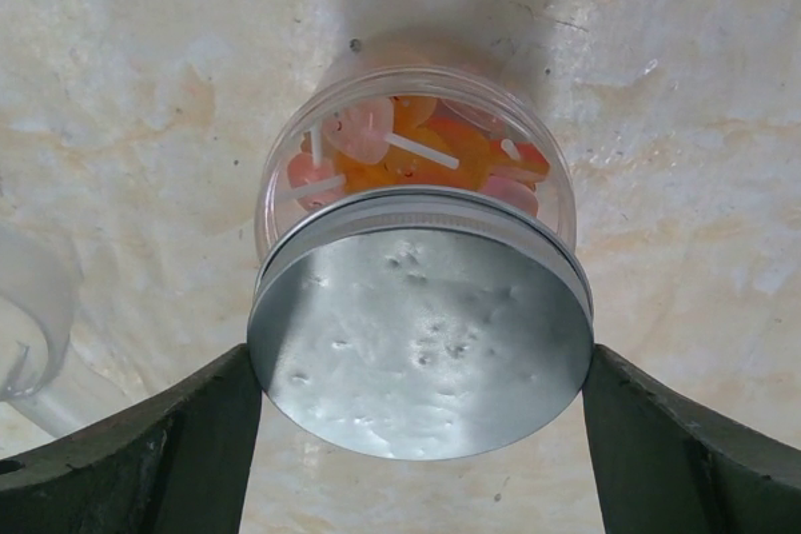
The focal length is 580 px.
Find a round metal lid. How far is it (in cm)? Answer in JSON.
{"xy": [422, 330], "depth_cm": 12.7}
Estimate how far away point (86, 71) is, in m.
0.18
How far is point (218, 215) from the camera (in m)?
0.21
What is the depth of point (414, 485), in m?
0.30
